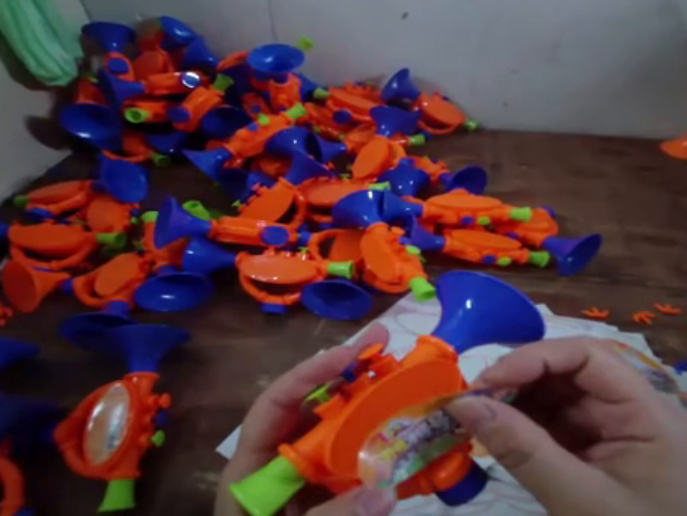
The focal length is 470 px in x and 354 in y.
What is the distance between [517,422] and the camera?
16.6 centimetres

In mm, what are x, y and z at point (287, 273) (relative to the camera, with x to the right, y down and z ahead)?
(-53, 19, 467)

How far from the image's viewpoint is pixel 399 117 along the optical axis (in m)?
0.63

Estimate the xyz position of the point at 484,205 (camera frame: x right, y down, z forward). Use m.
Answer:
(0.157, -0.077, 0.509)

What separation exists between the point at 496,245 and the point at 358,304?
6.84 inches

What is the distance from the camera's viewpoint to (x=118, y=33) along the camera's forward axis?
2.224 ft

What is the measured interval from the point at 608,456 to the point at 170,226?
1.464 ft

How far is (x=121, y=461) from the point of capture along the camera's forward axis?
14.07 inches

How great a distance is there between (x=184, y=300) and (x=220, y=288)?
0.04 m

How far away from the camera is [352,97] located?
0.71 m

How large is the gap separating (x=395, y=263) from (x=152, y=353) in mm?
230

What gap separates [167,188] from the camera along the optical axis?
2.292ft

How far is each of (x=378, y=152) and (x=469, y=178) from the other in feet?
0.43

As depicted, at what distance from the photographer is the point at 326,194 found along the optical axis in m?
0.56

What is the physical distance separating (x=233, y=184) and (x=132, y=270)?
0.21 metres

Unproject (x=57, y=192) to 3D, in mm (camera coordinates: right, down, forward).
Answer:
(-339, -104, 590)

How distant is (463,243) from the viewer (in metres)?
0.49

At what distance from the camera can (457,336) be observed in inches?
9.39

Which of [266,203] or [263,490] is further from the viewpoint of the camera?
[266,203]
